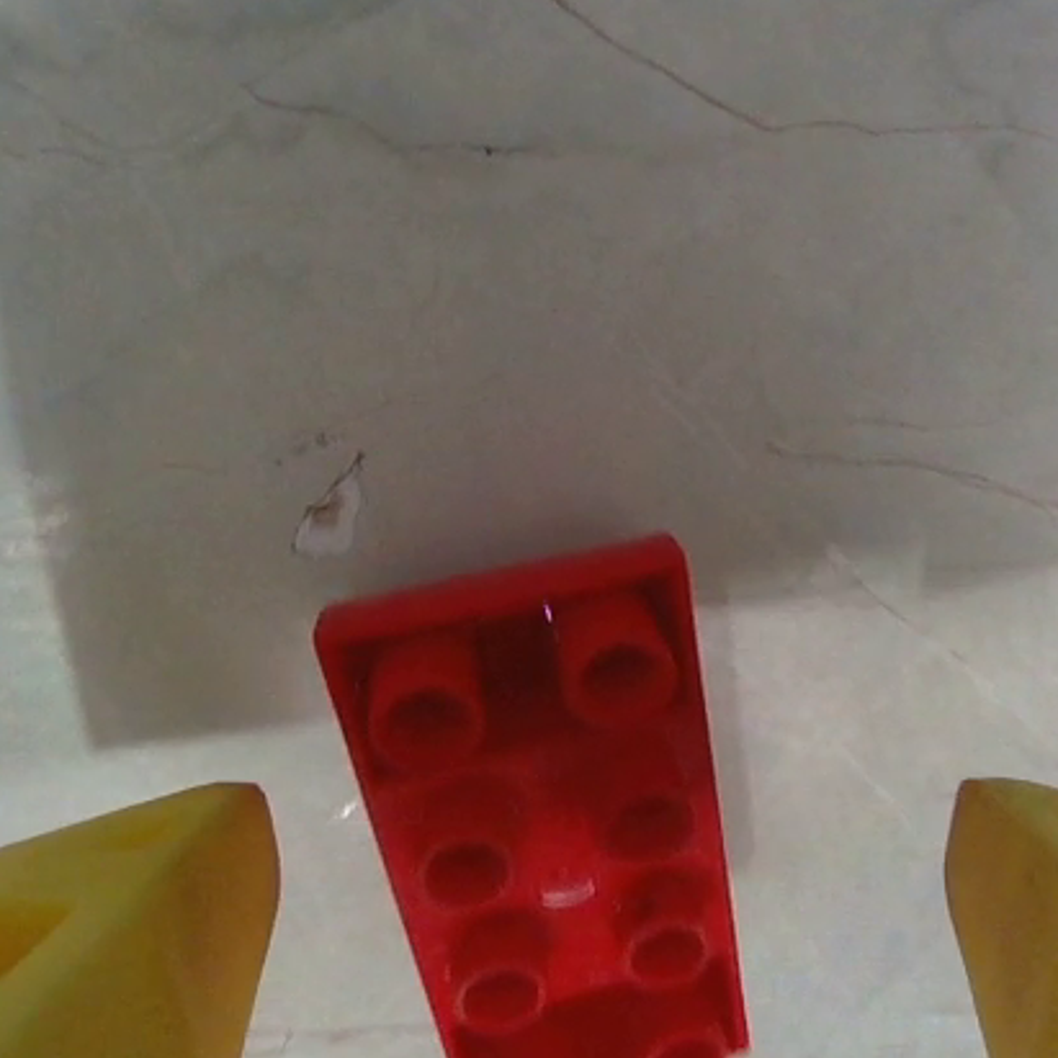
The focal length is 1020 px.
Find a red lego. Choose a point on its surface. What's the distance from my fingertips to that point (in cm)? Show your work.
Where the fingertips would meet: pixel (609, 836), depth ≈ 9.3 cm
Red lego: pixel (521, 709), depth ≈ 8.8 cm
Ahead = object depth - fingertip depth = 8.8 - 9.3 = -0.5 cm
Right of the fingertips ≈ -0.8 cm
Down from the fingertips ≈ -1.3 cm
Total distance = √(ahead² + right² + down²) = √((-0.5)² + (-0.8)² + (-1.3)²) = 1.6 cm
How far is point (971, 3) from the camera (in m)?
0.09
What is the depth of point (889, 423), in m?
0.10
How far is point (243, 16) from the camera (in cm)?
8.1
